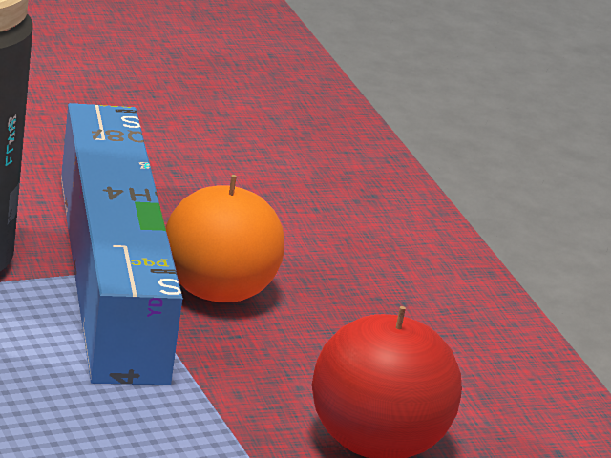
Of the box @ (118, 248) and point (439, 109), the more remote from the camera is point (439, 109).
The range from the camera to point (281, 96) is 1132 mm.
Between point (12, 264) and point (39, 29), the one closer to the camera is point (12, 264).
